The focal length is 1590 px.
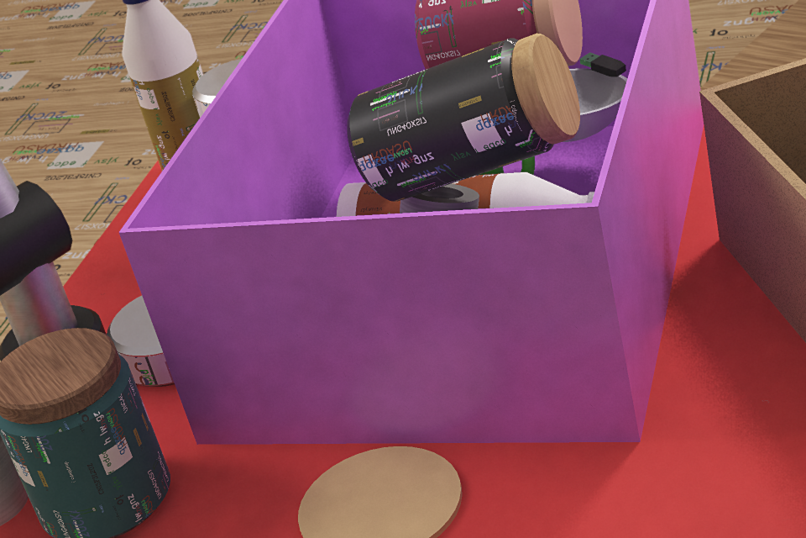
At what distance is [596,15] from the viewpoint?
1.256 meters

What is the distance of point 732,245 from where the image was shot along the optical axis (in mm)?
1113

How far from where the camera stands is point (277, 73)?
1.216 metres

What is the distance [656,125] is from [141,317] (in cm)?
39.2

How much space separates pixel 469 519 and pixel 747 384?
19.8 centimetres

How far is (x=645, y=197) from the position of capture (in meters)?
1.024

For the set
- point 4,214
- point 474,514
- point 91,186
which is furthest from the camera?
point 91,186

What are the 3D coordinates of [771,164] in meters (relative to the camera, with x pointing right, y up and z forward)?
(0.226, 0.064, 0.979)

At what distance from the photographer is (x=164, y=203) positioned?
103.2cm

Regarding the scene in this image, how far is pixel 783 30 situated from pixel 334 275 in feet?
4.314

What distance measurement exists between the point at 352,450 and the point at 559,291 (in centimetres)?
19.2

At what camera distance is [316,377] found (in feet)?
3.315

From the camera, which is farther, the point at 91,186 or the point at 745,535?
the point at 91,186

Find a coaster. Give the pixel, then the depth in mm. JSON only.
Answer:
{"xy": [383, 496], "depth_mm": 978}

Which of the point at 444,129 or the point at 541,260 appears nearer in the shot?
the point at 541,260

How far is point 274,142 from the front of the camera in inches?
47.43

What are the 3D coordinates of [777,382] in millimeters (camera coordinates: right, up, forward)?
(233, -71, 992)

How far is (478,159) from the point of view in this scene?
3.350 ft
